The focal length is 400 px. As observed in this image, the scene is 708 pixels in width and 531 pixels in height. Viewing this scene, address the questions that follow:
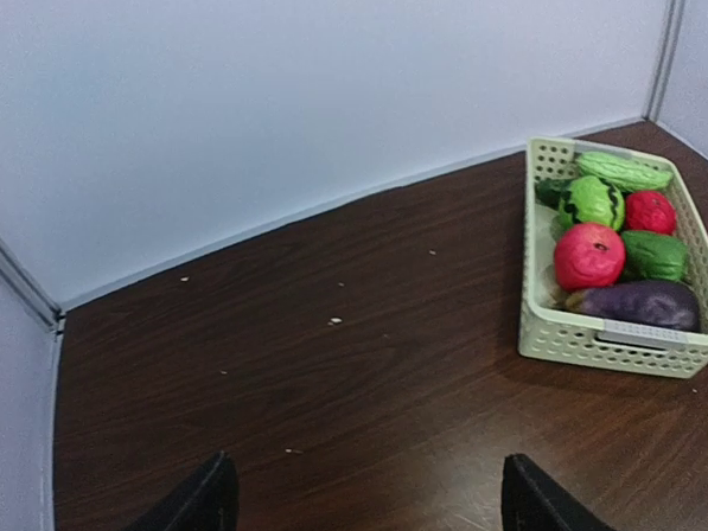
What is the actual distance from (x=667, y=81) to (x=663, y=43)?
0.274 feet

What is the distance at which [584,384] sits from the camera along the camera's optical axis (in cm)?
31.3

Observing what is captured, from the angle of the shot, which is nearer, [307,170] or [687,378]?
[687,378]

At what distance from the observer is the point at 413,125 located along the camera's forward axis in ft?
1.713

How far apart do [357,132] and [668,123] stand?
682 millimetres

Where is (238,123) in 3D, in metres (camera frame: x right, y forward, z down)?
(-0.136, 0.438, -0.167)

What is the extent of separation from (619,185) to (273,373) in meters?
0.457

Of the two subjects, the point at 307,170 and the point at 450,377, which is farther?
the point at 307,170

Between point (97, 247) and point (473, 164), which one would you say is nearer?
point (97, 247)

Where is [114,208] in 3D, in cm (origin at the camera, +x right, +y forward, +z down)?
(-30.4, 44.2, -7.4)

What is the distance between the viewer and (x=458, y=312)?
0.389m

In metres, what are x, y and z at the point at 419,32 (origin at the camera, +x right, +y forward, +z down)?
(0.079, 0.434, -0.290)

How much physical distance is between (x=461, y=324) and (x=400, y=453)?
0.142m

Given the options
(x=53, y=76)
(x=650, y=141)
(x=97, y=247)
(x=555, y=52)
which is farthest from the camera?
(x=650, y=141)

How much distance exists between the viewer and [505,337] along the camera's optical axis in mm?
362

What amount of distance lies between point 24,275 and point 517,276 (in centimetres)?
64.4

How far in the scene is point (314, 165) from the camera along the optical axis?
0.511 meters

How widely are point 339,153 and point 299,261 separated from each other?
157 millimetres

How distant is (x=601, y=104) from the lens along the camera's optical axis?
608 millimetres

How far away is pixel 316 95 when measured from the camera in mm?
449

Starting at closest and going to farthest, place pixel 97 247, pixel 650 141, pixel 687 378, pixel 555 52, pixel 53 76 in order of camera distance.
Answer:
pixel 687 378 < pixel 53 76 < pixel 97 247 < pixel 555 52 < pixel 650 141

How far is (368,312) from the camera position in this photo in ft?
1.323

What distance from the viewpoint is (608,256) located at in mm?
330
